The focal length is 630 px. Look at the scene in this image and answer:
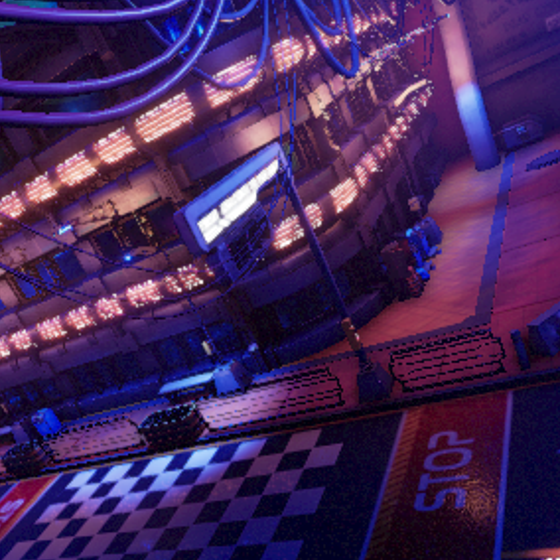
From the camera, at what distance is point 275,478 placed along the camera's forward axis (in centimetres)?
1616

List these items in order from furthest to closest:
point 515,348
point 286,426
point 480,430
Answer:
point 286,426, point 515,348, point 480,430

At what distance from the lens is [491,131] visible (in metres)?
35.4

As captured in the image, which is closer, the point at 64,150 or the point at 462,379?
the point at 462,379

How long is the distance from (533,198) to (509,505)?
1862cm

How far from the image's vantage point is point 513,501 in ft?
39.3

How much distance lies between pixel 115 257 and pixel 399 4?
12840mm

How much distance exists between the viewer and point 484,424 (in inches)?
580

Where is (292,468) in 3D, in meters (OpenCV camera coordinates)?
(0.32, 5.06, 16.27)

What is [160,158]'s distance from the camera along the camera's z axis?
2084 centimetres

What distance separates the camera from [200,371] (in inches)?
946

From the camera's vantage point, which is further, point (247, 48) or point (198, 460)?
point (247, 48)

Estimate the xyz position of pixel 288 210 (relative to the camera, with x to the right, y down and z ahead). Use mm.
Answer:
(188, -2075, 21423)

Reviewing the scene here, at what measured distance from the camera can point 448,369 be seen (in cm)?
1744

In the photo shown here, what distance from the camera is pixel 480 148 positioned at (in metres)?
35.4

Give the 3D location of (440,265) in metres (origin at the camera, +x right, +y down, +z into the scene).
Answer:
(6.02, -0.31, 25.33)

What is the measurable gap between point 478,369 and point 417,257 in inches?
352

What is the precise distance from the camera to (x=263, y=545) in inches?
537

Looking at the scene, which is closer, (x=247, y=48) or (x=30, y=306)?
(x=247, y=48)

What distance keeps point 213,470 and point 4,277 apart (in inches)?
542

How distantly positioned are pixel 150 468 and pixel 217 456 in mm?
2751

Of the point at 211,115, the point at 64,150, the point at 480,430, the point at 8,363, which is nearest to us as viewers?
the point at 480,430

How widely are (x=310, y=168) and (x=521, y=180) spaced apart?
13.1 m
